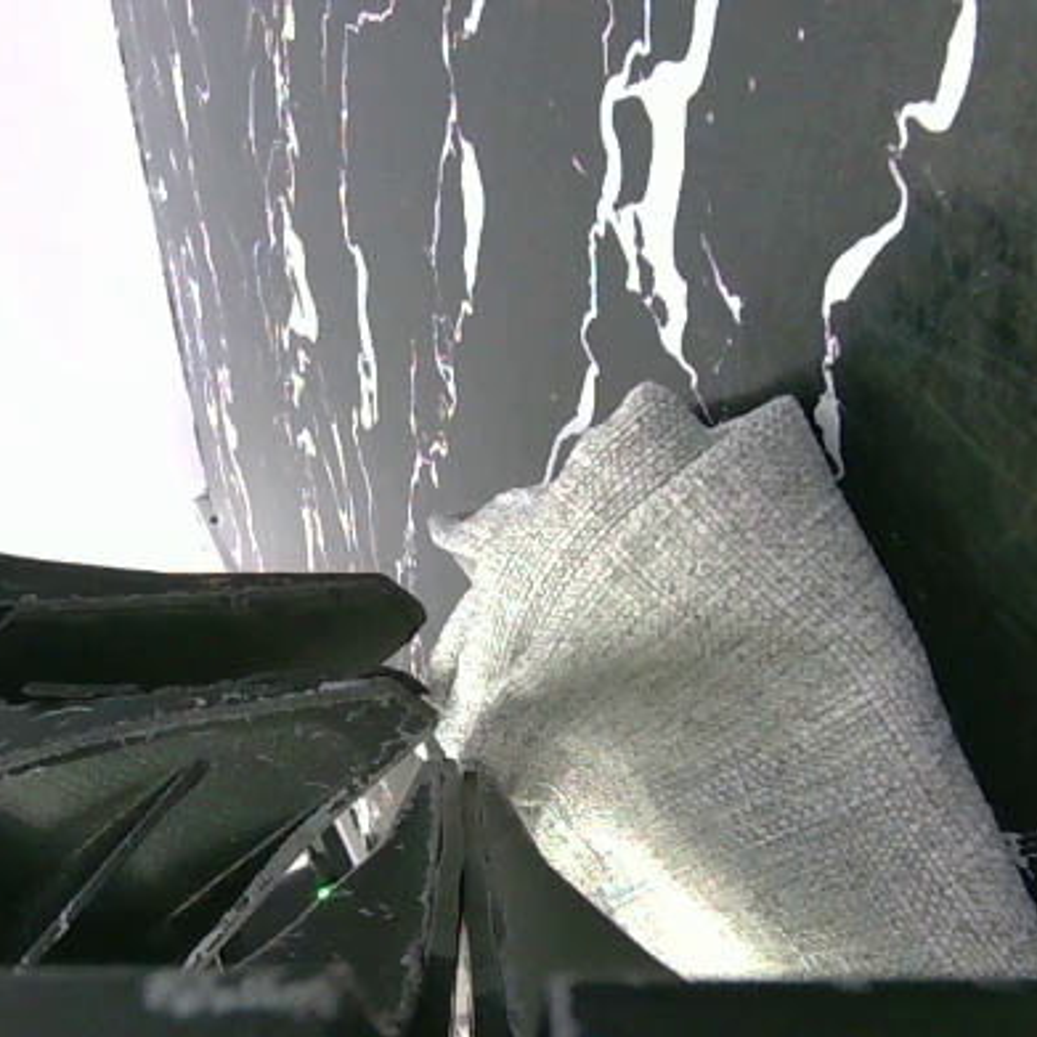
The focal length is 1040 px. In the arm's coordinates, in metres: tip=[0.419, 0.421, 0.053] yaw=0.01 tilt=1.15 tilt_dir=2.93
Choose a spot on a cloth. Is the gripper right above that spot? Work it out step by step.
Cloth: at (685, 674)
Where the gripper would land: (697, 703)
Offset right in the image ≈ 0.026 m
Offset up in the image ≈ 0.035 m
Image right, in the arm's axes = (cos(yaw), sin(yaw)) = (cos(0.01), sin(0.01)) = (1.000, 0.010)
Image up, in the arm's axes = (-sin(yaw), cos(yaw)) = (-0.010, 1.000)
Move = offset right · image right + offset up · image up = 0.026 · (1.000, 0.010) + 0.035 · (-0.010, 1.000) = (0.026, 0.035) m
Target = tip + move = (0.419, 0.421) + (0.026, 0.035) = (0.445, 0.456) m
Distance to move = √(0.026² + 0.035²) = 0.044 m
Lined up (within 0.02 m)? 0.044 ≥ 0.02, so no
